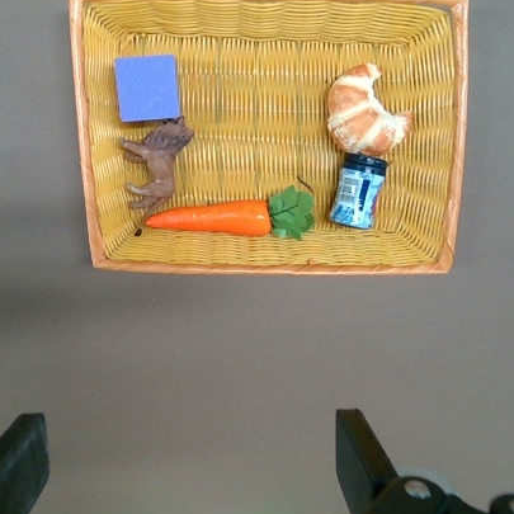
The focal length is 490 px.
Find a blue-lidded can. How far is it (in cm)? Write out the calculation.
Location: (363, 173)
Endpoints: (349, 226), (367, 156)
Size in pixels = √((367 − 349)² + (226 − 156)²) = 72 px
Physical size ≈ 7.8 cm
Depth = focal length × physical size / size in pixels = 490 × 7.8 / 72 = 53.1 cm
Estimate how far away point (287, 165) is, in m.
0.57
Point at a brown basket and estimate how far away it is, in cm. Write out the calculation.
Location: (262, 52)
Endpoints: (78, 128), (464, 133)
Size in pixels = √((464 − 78)² + (133 − 128)²) = 386 px
Physical size ≈ 39.4 cm
Depth = focal length × physical size / size in pixels = 490 × 39.4 / 386 = 50.0 cm
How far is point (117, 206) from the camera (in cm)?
54.6
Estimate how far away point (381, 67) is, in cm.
54.5
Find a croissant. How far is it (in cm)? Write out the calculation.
Location: (363, 128)
Endpoints: (337, 79), (389, 148)
Size in pixels = √((389 − 337)² + (148 − 79)²) = 86 px
Physical size ≈ 9.2 cm
Depth = focal length × physical size / size in pixels = 490 × 9.2 / 86 = 52.4 cm
